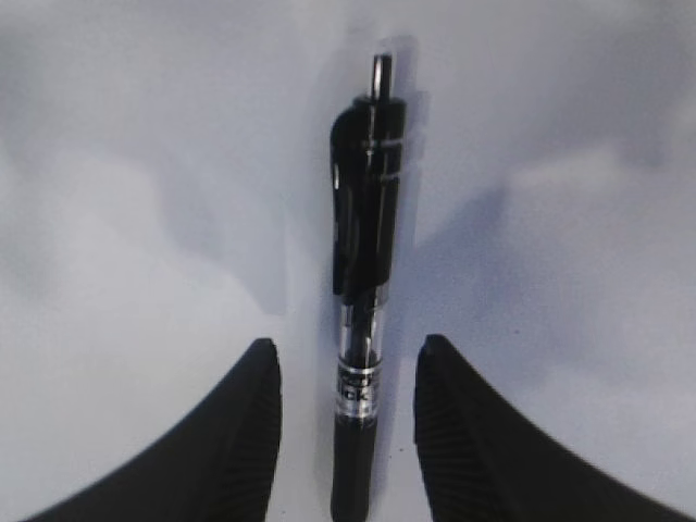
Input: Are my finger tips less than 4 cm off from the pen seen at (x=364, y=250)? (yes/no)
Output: Yes.
